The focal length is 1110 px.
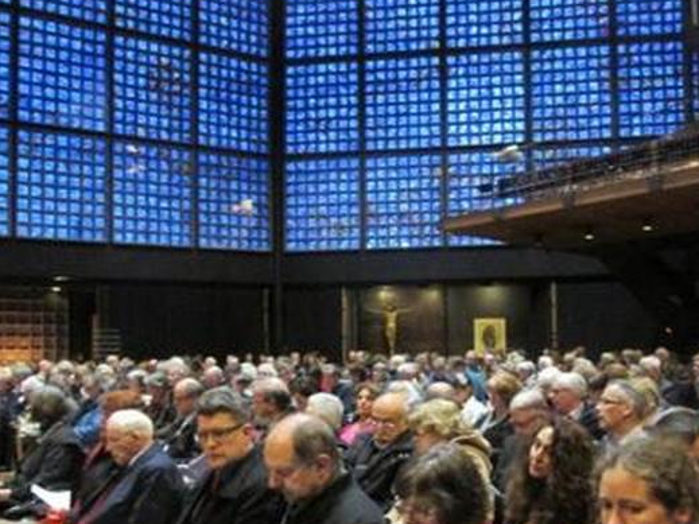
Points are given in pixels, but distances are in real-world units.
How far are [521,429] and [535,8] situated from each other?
65.9 feet

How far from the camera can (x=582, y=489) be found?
4024 mm

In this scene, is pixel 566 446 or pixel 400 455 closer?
pixel 566 446

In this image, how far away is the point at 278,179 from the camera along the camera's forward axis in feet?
84.3

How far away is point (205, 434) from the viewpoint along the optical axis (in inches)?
206

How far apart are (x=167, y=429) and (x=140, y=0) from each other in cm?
1517

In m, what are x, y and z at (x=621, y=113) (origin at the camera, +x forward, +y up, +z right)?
(24.33, 3.28, 6.03)

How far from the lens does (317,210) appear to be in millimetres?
25695

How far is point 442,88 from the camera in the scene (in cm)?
2528

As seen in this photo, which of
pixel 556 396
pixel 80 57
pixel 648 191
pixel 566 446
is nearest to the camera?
pixel 566 446

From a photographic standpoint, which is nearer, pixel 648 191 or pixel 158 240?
pixel 648 191

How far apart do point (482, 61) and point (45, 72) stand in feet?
31.5

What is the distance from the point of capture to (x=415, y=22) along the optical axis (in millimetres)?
25572

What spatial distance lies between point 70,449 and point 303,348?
1769cm

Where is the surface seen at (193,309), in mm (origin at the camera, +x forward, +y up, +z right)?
(24240, -1029, -3405)

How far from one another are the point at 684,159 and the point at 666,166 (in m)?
0.48

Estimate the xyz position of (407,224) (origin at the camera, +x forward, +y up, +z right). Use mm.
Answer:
(25301, 864, 1327)

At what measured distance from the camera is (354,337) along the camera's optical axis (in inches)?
1015

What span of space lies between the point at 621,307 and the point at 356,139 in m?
7.14

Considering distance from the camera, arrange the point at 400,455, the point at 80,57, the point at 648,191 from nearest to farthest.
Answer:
the point at 400,455, the point at 648,191, the point at 80,57

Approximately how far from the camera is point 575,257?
2476 centimetres

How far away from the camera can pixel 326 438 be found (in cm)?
421
